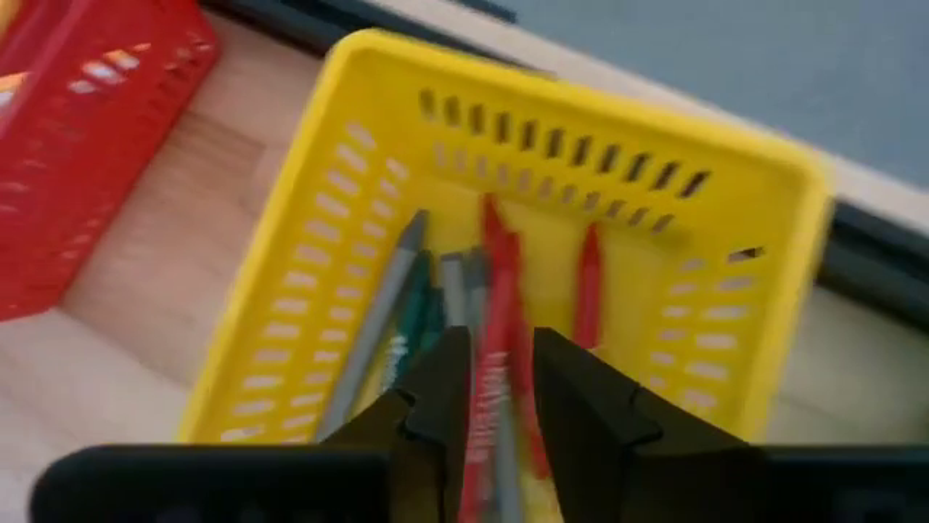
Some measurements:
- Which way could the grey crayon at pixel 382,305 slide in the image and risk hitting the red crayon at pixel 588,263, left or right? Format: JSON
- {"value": "right"}
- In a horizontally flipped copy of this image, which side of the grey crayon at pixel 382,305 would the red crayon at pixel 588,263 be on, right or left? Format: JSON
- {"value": "left"}
